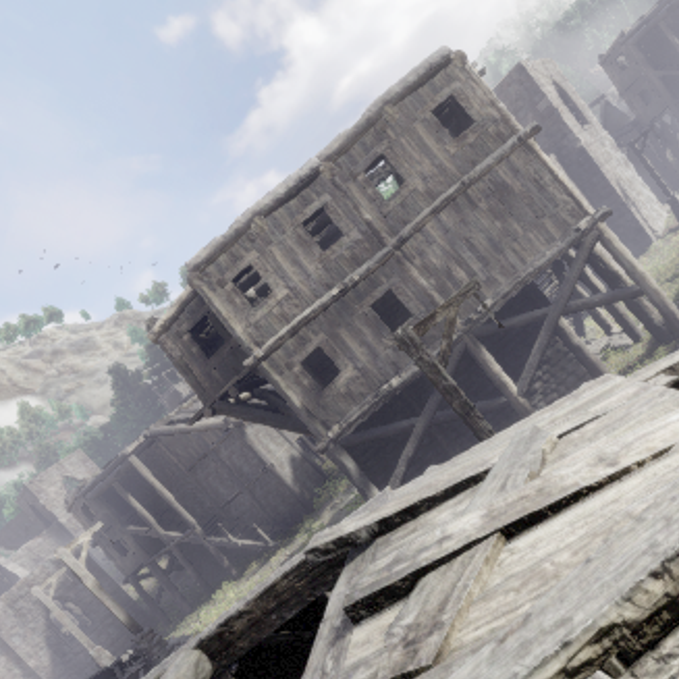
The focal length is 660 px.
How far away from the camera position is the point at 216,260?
18.4m

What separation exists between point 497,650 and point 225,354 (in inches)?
737

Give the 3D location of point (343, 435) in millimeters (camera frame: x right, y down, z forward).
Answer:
(191, 2585, 17713)

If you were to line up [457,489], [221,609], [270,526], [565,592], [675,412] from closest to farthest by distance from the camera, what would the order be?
[565,592], [675,412], [457,489], [221,609], [270,526]

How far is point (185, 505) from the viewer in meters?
41.2

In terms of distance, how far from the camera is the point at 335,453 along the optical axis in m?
17.7

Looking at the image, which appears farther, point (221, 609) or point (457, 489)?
point (221, 609)

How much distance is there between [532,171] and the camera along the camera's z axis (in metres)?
17.4

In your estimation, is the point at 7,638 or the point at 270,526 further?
the point at 7,638

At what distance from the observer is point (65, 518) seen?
68.4 meters

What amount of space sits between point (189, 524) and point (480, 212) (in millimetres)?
27588

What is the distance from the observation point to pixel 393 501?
554 cm

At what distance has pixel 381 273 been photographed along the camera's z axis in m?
17.8

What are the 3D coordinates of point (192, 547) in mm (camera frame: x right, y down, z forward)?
(-8723, 12861, 41880)

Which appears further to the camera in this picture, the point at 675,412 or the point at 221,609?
the point at 221,609

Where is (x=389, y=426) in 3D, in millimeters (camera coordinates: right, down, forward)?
(1403, 2391, 17775)

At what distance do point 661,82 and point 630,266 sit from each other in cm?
3425

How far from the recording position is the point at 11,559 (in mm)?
65988

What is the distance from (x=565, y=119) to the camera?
109 ft

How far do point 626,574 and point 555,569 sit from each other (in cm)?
94

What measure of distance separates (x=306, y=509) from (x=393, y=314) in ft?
55.5

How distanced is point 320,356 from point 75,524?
52887 mm

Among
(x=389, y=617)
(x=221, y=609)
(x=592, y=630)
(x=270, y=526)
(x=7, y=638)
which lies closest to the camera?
(x=592, y=630)
